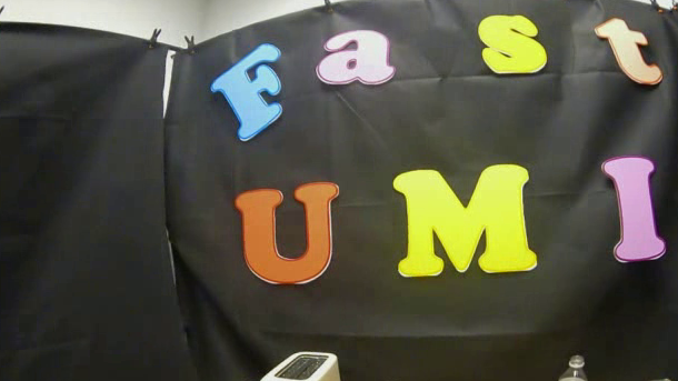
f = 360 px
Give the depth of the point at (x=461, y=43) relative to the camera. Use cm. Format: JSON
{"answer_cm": 94.1}

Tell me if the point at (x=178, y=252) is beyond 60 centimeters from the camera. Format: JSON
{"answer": true}

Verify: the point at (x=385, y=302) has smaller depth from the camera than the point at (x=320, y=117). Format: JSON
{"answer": true}

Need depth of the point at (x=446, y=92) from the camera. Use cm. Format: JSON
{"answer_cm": 93.5}

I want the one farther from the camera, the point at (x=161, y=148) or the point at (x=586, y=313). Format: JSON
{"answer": "point at (x=161, y=148)"}

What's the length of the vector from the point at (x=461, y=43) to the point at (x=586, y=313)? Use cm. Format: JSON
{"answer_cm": 91.8}

